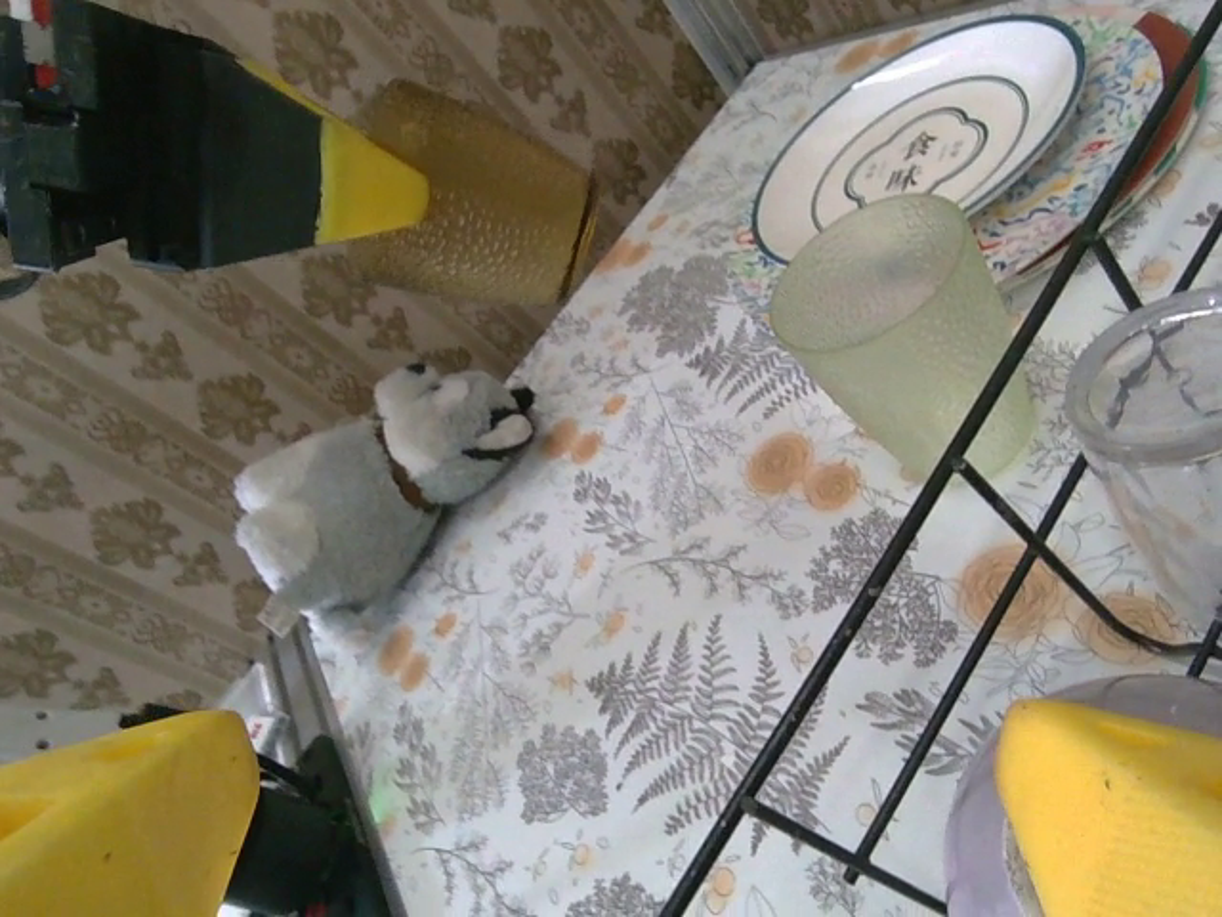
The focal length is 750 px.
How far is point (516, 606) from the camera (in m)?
0.498
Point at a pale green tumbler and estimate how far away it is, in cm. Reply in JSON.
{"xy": [888, 310], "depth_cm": 26.2}
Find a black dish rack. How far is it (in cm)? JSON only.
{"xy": [745, 803], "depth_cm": 19.0}
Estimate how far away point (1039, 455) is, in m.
0.319
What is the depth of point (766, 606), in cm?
36.7
